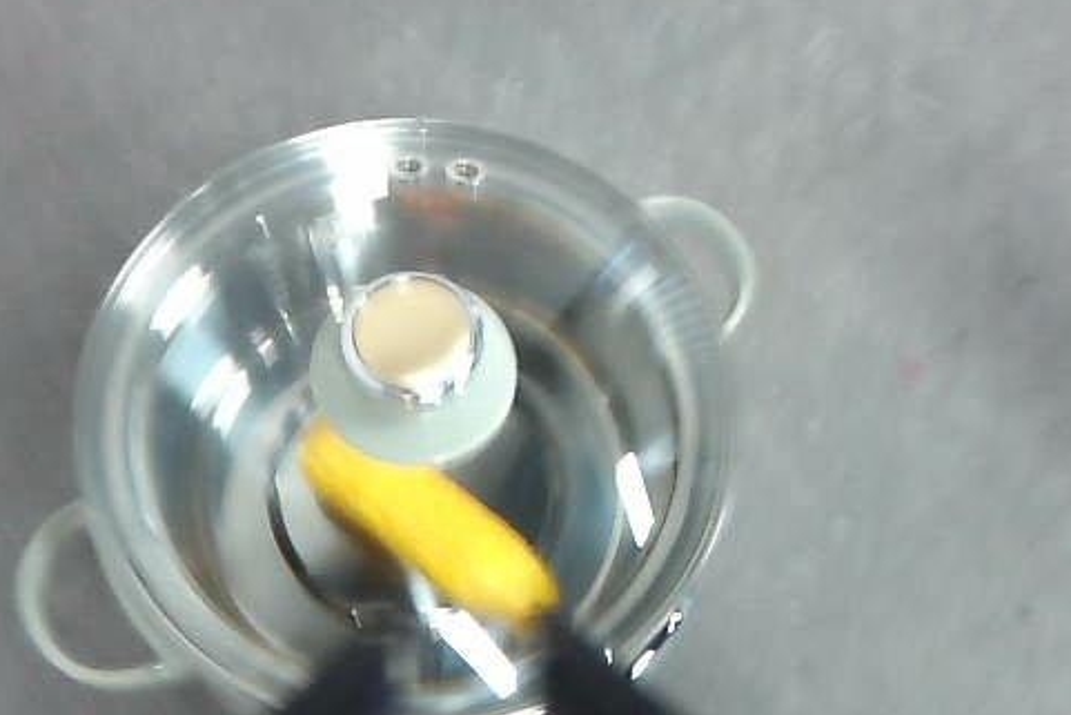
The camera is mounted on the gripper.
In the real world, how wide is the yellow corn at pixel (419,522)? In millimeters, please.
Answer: 41
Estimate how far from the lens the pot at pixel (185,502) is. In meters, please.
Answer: 0.394
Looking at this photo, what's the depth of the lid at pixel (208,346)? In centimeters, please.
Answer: 40.6
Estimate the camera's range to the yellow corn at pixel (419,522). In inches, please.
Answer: 16.2
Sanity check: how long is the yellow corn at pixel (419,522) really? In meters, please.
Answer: 0.124
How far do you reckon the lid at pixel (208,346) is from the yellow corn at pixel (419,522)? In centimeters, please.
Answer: 11.1
